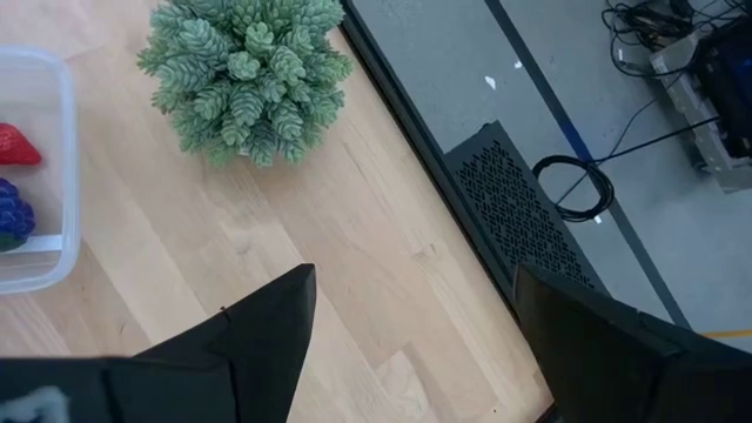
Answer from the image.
**Question:** With the camera turned upside down around its lens axis, which side of the pale-green spiky ball would the strawberry at (x=19, y=153) be on, left or right?
**Answer:** right

**Question:** A card covers exactly one half of the image, left or right. Which half must it be if the pale-green spiky ball is hidden?
**Answer:** left

**Question:** Scanning sideways across the image, starting from which edge, right or left, would the strawberry at (x=19, y=153) turn up sooner?
**Answer:** left

